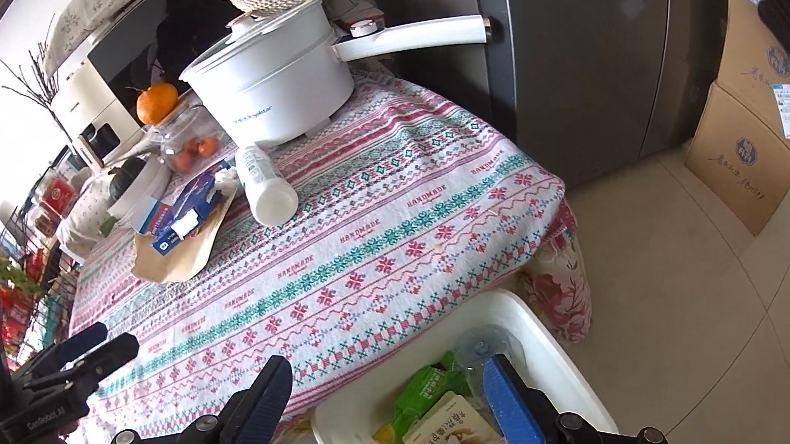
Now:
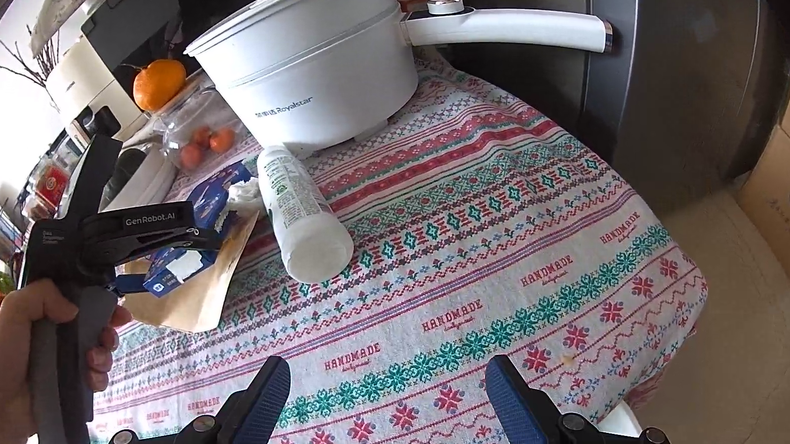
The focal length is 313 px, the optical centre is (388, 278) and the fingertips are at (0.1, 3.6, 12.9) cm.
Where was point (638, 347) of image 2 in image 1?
[491, 230]
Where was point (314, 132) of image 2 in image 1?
[275, 132]
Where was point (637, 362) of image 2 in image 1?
[492, 241]
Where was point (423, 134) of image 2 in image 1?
[353, 125]
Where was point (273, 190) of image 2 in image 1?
[246, 169]
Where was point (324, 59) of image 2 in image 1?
[279, 78]
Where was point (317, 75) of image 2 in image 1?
[275, 90]
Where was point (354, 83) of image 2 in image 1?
[301, 94]
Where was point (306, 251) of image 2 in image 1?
[266, 203]
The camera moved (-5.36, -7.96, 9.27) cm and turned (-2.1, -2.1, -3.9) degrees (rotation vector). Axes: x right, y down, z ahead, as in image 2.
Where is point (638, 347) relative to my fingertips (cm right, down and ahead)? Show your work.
Match in image 1: (491, 230)
Lens distortion: too large to triangulate
Depth ≈ 13.6 cm
Right of the camera ≈ 14.5 cm
Down from the camera ≈ 4.0 cm
From the fingertips = (right, down, depth) − fingertips = (14.5, 4.0, 13.6) − (0.1, 3.6, 12.9) = (14.4, 0.4, 0.7) cm
Between the fingers? no
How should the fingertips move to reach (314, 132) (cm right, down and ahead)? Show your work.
Match in image 1: (275, 132)
Lens distortion: too large to triangulate
Depth ≈ 27.7 cm
Right of the camera ≈ -7.3 cm
Down from the camera ≈ -14.3 cm
From the fingertips = (right, down, depth) − fingertips = (-7.3, -14.3, 27.7) − (0.1, 3.6, 12.9) = (-7.4, -17.9, 14.8) cm
Between the fingers? no
